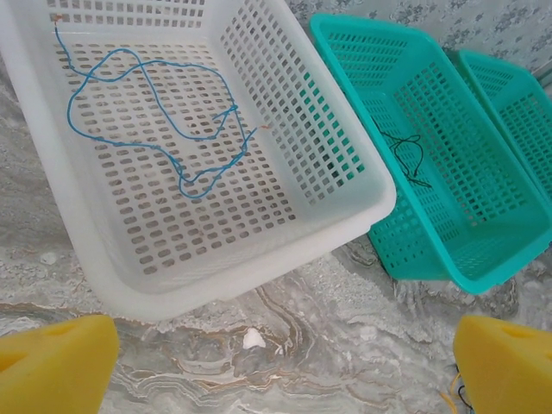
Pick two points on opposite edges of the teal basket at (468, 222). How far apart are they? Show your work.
Physical span ~ 35.0 cm
Edge pixels: (318, 15), (498, 284)
Span in pixels = sqrt((498 - 318)**2 + (284 - 15)**2) = 324 px
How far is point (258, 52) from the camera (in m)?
0.393
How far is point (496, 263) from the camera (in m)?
0.353
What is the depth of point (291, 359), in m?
0.311
